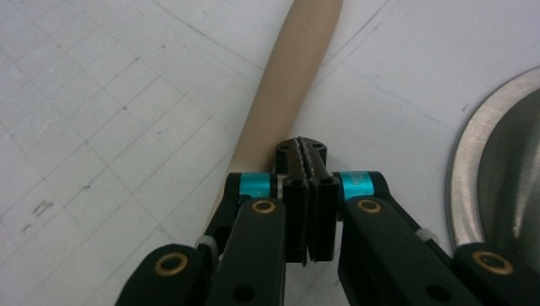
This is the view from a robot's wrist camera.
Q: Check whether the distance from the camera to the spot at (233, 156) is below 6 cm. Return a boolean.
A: false
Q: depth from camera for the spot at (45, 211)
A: That's 11.9 cm.
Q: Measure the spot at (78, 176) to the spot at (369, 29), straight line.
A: roughly 15.2 cm
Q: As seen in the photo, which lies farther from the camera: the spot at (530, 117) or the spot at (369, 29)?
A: Looks like the spot at (369, 29).
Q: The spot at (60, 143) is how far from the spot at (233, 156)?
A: It's about 8.7 cm.
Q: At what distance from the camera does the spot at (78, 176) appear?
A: The depth is 12.3 cm.
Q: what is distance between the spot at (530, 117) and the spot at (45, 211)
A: About 20.2 cm apart.
